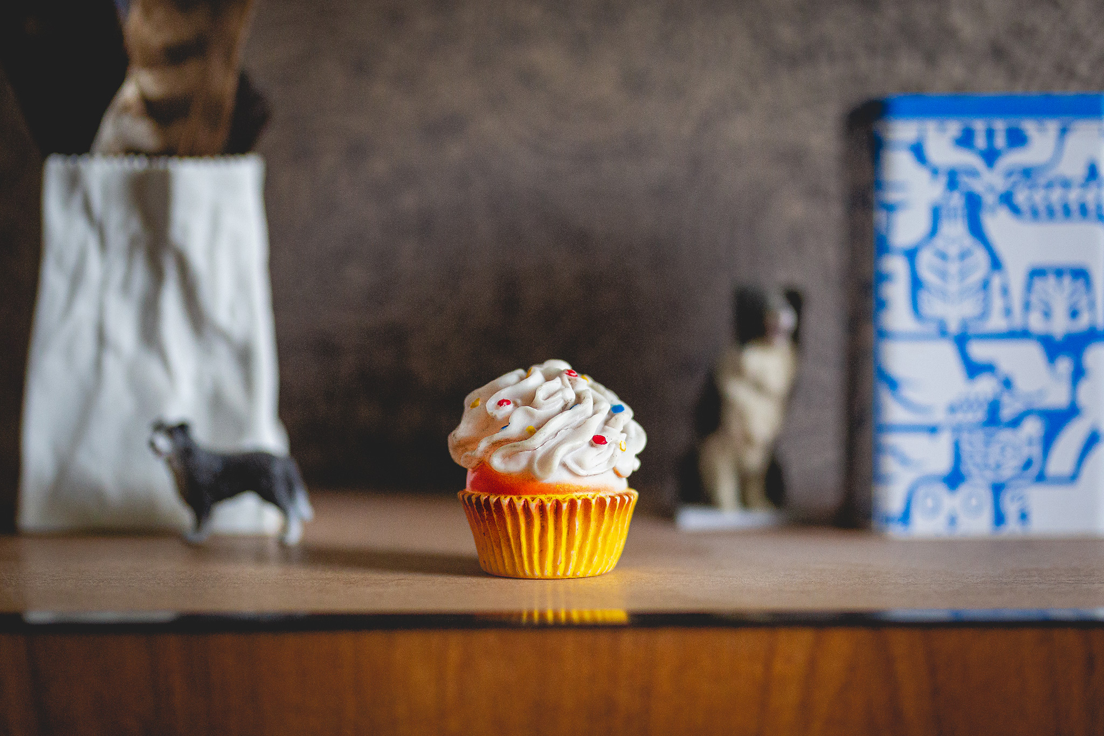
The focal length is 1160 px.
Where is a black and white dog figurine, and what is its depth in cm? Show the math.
Location: (231, 479)
Edge pixels: (149, 444), (312, 510)
Span in the image = √((312 - 149)² + (510 - 444)²) = 176 px
Physical span ≈ 6.9 cm
Distance = focal length × physical span / span in the image = 1160 × 6.9 / 176 = 45.5 cm
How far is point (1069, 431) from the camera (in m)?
0.477
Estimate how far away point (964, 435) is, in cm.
47.5
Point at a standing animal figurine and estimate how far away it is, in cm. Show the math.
Location: (751, 399)
Edge pixels: (729, 510), (773, 291)
Span in the image = √((773 - 729)² + (510 - 291)²) = 223 px
Physical span ≈ 10.1 cm
Distance = focal length × physical span / span in the image = 1160 × 10.1 / 223 = 52.5 cm
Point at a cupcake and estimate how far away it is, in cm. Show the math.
Location: (547, 472)
Edge pixels: (539, 366), (557, 576)
Span in the image = √((557 - 539)² + (576 - 366)²) = 211 px
Physical span ≈ 7.2 cm
Distance = focal length × physical span / span in the image = 1160 × 7.2 / 211 = 39.6 cm
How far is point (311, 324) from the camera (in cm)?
63.7
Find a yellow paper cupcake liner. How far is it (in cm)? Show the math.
Location: (547, 533)
Edge pixels: (473, 533), (627, 531)
Span in the image = √((627 - 473)² + (533 - 531)²) = 154 px
Physical span ≈ 5.3 cm
Distance = focal length × physical span / span in the image = 1160 × 5.3 / 154 = 39.9 cm
